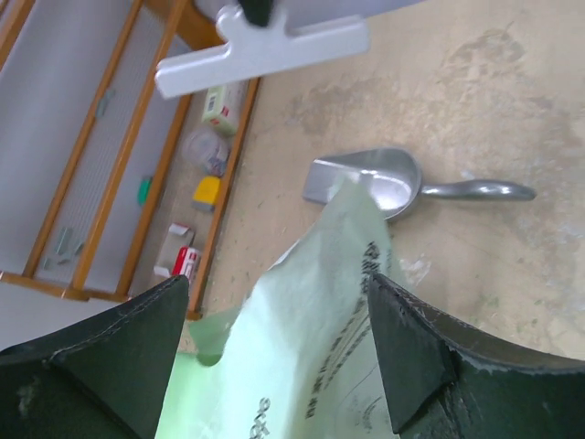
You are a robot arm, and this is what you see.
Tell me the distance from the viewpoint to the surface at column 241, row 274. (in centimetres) 47.8 centimeters.
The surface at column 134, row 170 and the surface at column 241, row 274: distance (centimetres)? 28.9 centimeters.
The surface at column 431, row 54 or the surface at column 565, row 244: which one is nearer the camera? The surface at column 565, row 244.
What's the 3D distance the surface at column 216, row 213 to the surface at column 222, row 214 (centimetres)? 1.5 centimeters.
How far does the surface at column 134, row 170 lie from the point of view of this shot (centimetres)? 60.6 centimeters.
